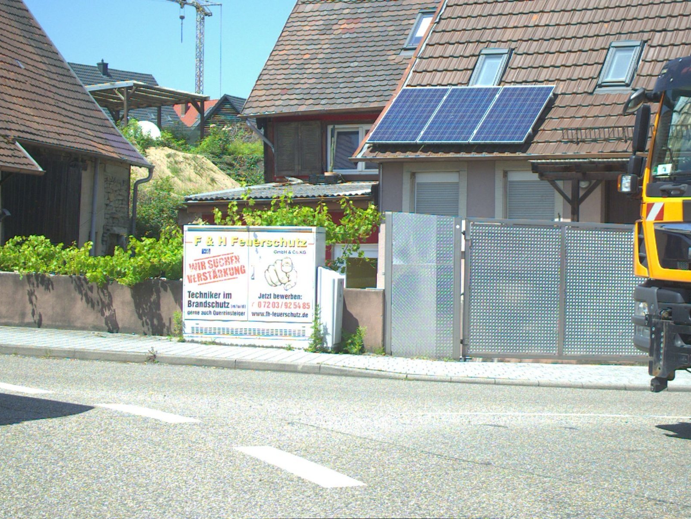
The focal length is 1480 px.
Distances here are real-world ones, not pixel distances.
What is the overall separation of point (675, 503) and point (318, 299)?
10.9 meters

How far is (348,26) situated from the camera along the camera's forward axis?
31.8 m

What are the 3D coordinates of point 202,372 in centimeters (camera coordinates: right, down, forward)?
(-162, 127, 1678)

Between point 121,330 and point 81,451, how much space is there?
35.1 ft

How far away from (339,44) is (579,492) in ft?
77.4

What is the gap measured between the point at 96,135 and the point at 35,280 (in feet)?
38.6

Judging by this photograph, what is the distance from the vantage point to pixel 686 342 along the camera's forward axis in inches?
441

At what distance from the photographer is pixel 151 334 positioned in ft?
66.5

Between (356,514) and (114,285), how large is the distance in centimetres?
1293

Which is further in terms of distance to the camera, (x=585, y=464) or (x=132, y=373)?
(x=132, y=373)

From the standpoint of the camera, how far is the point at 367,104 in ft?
97.2

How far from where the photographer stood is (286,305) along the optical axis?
19.1 m

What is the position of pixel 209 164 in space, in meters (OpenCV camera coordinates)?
(-4.42, -3.08, 48.15)

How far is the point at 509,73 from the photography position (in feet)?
85.8

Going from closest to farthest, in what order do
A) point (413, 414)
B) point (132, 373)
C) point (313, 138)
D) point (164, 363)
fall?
point (413, 414) → point (132, 373) → point (164, 363) → point (313, 138)

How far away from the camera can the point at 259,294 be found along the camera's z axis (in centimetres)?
1928

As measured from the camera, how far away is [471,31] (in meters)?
27.3

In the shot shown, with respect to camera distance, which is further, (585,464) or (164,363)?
(164,363)

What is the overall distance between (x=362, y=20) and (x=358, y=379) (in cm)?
1593

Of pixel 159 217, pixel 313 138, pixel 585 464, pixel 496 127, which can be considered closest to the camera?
pixel 585 464

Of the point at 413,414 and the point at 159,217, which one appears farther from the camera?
the point at 159,217

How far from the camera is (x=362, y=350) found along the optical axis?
19248mm

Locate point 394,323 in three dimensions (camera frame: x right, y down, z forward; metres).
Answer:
(0.64, 0.84, 19.53)
